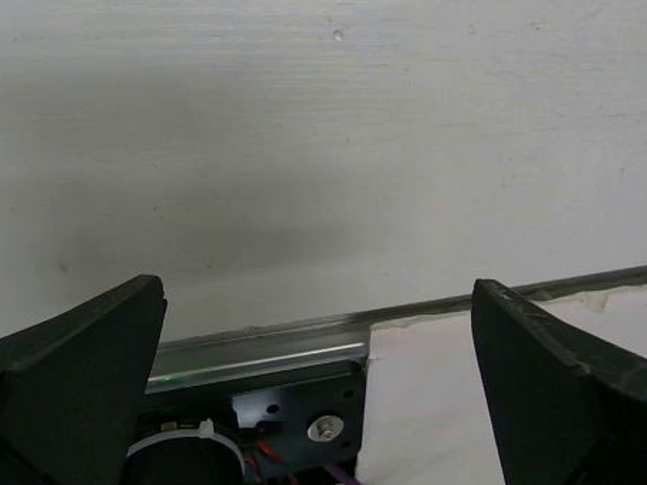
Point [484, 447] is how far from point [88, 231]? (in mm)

277 mm

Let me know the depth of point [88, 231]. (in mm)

216 mm

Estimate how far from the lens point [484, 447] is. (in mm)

359 mm

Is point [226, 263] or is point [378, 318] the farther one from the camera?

point [378, 318]

